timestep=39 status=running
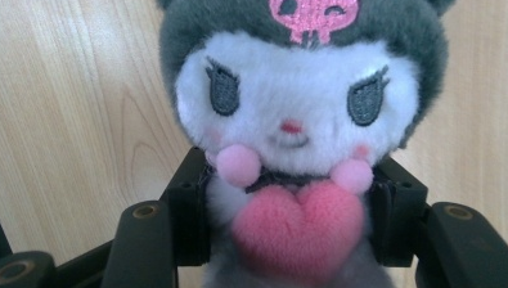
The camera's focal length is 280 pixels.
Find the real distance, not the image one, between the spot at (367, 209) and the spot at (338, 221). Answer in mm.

16 millimetres

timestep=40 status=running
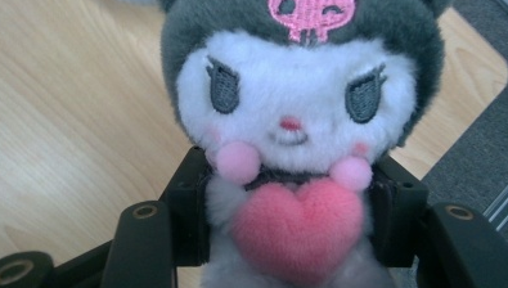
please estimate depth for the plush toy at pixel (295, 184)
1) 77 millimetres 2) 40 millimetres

1) 77 millimetres

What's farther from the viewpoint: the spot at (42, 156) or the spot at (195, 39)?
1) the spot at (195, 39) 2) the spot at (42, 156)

2) the spot at (42, 156)

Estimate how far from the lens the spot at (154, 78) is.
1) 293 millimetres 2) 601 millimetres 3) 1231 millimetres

1) 293 millimetres

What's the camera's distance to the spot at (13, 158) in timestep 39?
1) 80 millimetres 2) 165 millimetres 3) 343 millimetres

2) 165 millimetres

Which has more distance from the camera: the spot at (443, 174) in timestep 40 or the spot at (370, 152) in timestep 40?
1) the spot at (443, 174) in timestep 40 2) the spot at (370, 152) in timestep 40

1) the spot at (443, 174) in timestep 40

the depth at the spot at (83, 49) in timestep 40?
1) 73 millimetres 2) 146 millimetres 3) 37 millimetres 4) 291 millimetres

4) 291 millimetres

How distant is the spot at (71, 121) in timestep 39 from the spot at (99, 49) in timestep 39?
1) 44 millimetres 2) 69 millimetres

1) 44 millimetres

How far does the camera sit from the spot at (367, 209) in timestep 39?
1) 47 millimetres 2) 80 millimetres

2) 80 millimetres

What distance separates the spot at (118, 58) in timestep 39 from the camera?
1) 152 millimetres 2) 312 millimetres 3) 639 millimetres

1) 152 millimetres

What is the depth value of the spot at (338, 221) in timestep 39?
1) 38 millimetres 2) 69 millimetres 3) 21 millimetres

2) 69 millimetres

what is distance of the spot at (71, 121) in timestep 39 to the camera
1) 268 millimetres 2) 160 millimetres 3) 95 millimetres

2) 160 millimetres

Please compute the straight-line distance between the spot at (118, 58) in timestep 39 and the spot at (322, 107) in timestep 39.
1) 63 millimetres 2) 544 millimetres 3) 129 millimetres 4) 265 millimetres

3) 129 millimetres

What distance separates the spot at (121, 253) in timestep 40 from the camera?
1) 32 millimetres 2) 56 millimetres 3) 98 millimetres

2) 56 millimetres

